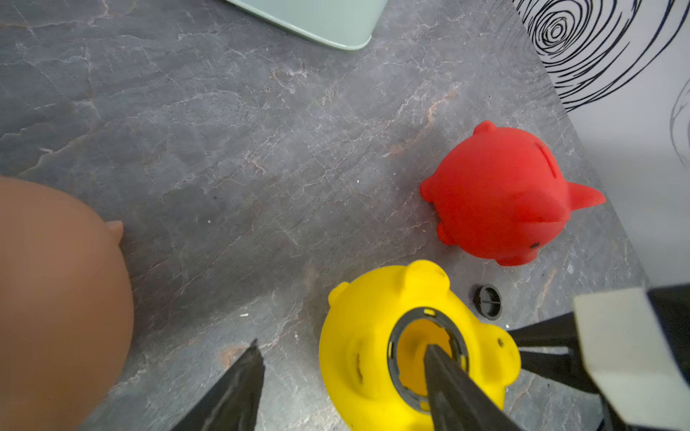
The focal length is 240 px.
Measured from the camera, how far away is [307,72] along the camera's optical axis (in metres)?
0.252

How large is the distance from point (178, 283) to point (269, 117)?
0.149m

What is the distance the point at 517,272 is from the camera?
0.302 metres

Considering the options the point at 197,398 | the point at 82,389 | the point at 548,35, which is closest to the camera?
the point at 82,389

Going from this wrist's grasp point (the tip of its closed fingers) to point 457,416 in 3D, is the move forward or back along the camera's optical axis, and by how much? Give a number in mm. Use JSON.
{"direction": "back", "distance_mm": 25}

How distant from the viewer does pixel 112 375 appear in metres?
0.112

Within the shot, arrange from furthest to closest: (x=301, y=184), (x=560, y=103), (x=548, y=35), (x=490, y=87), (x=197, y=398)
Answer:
(x=548, y=35) → (x=560, y=103) → (x=490, y=87) → (x=301, y=184) → (x=197, y=398)

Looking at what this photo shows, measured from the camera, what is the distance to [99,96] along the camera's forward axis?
178mm

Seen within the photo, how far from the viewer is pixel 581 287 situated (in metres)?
0.344

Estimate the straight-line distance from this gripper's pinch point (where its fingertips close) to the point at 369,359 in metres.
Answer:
0.026

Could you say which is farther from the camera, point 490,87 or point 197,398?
point 490,87

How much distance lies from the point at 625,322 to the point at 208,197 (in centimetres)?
23.3

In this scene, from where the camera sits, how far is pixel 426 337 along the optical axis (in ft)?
0.446

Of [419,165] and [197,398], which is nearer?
[197,398]

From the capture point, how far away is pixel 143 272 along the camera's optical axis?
0.538ft

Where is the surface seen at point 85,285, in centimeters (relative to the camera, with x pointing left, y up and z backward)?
(10.2, -2.5, -9.5)

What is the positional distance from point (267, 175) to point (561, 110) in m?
0.543

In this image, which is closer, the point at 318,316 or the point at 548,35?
the point at 318,316

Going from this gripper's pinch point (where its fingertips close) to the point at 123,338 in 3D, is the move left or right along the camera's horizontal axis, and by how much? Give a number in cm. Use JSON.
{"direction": "left", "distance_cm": 10.4}

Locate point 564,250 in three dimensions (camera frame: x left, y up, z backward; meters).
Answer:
(-0.321, -0.045, -0.349)

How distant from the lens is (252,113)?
0.219 m

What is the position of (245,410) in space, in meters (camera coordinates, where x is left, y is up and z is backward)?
(0.032, -0.059, -0.079)

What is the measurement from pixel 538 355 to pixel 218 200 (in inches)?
10.52

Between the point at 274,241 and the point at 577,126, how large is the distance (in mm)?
631

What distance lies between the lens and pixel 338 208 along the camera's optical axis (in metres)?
0.230

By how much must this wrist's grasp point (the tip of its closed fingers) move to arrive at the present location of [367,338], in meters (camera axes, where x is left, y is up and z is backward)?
(-0.012, -0.005, -0.023)

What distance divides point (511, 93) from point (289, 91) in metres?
0.369
